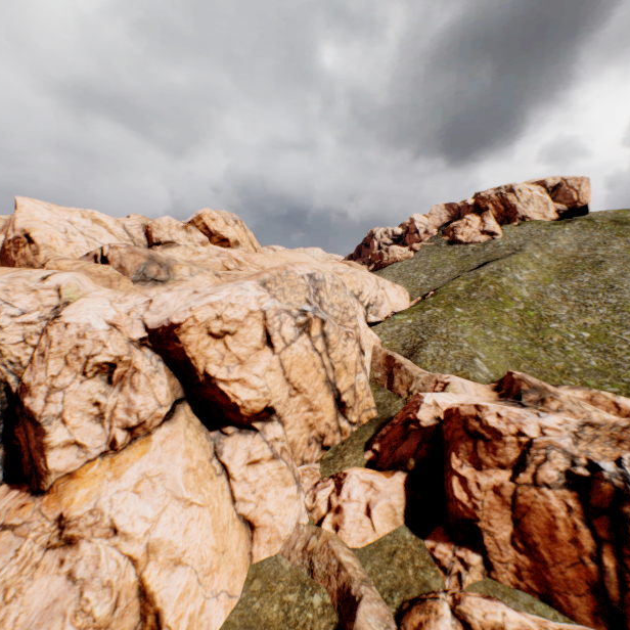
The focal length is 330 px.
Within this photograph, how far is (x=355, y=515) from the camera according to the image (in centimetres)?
1994

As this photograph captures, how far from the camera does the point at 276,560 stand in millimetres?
18589

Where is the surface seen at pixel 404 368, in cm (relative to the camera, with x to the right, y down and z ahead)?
(940, 563, 3454)

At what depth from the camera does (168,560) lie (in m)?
15.8

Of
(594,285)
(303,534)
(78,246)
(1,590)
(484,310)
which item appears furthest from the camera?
(594,285)

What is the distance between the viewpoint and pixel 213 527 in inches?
705

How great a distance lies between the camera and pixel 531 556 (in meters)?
15.6

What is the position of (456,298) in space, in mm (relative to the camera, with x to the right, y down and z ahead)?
(21657, -2605, 50174)

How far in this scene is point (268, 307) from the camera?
2482 cm

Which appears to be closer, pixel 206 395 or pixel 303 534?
pixel 303 534

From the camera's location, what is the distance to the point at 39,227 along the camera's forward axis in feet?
102

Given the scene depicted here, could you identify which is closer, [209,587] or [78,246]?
[209,587]

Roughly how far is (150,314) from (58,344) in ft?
19.9

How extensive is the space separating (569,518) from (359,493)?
10886mm

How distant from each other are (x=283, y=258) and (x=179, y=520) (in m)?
35.1

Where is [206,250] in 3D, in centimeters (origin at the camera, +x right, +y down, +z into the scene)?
(-1271, -759, 3798)

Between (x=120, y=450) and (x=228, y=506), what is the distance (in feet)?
23.4

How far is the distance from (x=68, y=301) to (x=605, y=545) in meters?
34.1

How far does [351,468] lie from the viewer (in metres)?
24.3

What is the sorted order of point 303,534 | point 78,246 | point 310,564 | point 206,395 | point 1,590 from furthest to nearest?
1. point 78,246
2. point 206,395
3. point 303,534
4. point 310,564
5. point 1,590

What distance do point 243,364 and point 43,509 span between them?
40.5ft

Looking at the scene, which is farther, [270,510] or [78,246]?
[78,246]

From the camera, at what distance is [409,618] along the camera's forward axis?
47.3 ft
